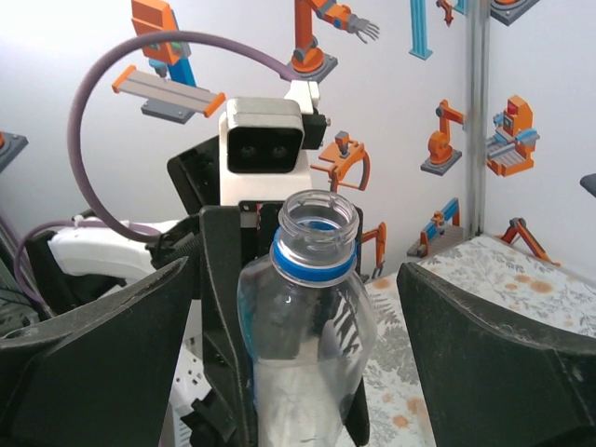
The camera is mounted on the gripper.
### Quick one: depth of the spot at pixel (x=213, y=280)?
18.8 cm

### What's the depth of the spot at pixel (x=504, y=197) in this frame?
91.7 cm

### distance camera the spot at pixel (x=22, y=284)
53.9 cm

### Measure the straight-line distance from the spot at pixel (x=213, y=280) to the spot at pixel (x=471, y=114).
88.3 cm

### When you look at this picture and think about how far things are from the camera, which would you say is nearer, the spot at pixel (x=575, y=376) or the spot at pixel (x=477, y=175)?
the spot at pixel (x=575, y=376)

### Quick one: depth of the spot at pixel (x=507, y=230)?
94.1 cm

